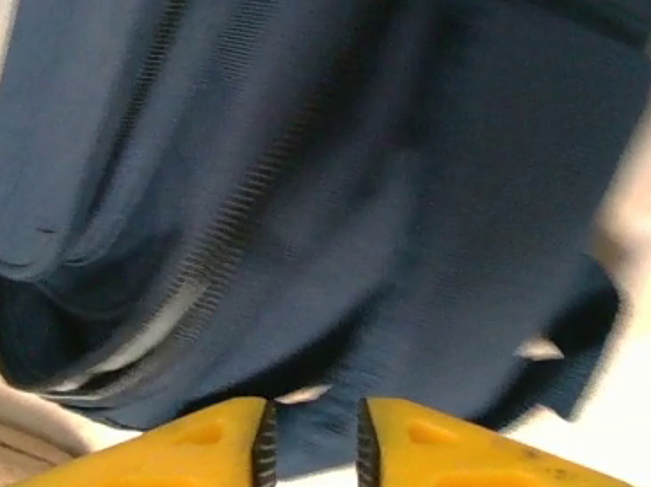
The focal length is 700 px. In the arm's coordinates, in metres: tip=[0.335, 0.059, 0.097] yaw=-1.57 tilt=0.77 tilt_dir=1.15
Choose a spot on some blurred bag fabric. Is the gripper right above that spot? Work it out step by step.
Blurred bag fabric: at (329, 2)
Spot straight below the gripper: (473, 338)
Offset right in the picture: about -0.023 m
Offset up in the picture: about 0.059 m
Picture right, in the arm's axes = (cos(yaw), sin(yaw)) = (cos(-1.57), sin(-1.57)) = (0.001, -1.000)
Picture up, in the arm's axes = (-sin(yaw), cos(yaw)) = (1.000, 0.001)
Move = offset right * picture right + offset up * picture up = -0.023 * (0.001, -1.000) + 0.059 * (1.000, 0.001) = (0.059, 0.023) m
Goal = tip + move = (0.335, 0.059) + (0.059, 0.023) = (0.394, 0.082) m
Length of the move = sqrt(0.059^2 + 0.023^2) = 0.063 m
Lined up (within 0.02 m)? 0.063 >= 0.02, so no
